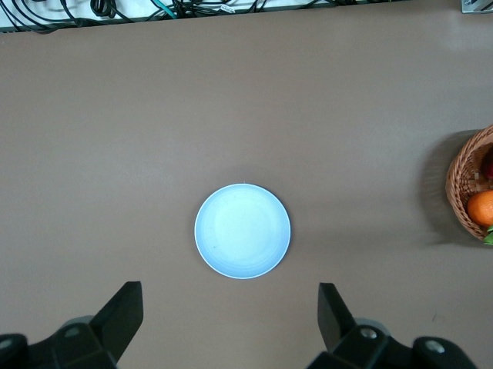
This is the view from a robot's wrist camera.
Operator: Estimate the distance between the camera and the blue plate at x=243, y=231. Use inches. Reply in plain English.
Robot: Maybe 24.9 inches.
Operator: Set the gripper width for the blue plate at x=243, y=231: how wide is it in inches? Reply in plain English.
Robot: That'd be about 7.9 inches.
